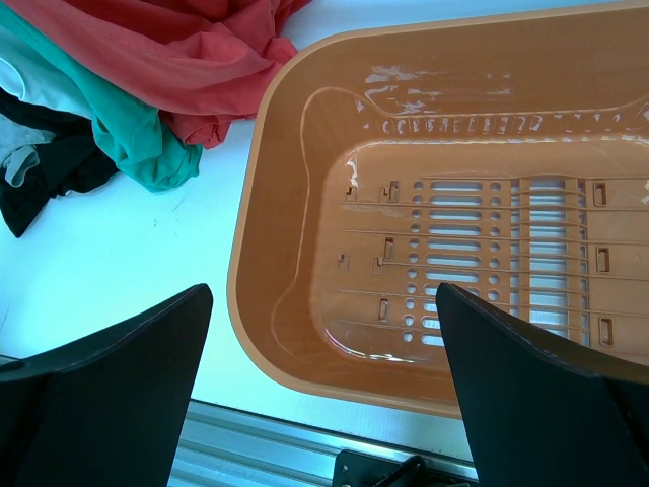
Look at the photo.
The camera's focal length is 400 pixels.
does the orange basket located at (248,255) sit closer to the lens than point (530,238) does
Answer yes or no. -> Yes.
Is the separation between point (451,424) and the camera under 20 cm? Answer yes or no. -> No.
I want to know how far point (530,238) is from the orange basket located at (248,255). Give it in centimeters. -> 26.7 cm.
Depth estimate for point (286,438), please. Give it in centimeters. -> 40.9 cm.
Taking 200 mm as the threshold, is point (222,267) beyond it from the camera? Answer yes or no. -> Yes.
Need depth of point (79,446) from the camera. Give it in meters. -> 0.073 m.
